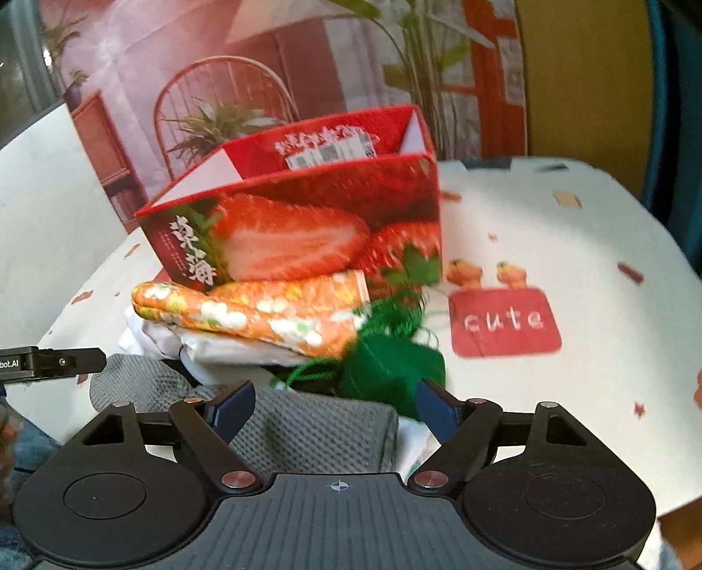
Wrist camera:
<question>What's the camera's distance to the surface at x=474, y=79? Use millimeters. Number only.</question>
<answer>514</answer>
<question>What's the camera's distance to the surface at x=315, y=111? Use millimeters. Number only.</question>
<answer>647</answer>
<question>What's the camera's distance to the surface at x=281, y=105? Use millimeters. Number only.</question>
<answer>644</answer>
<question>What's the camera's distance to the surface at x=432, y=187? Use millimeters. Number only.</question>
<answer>236</answer>
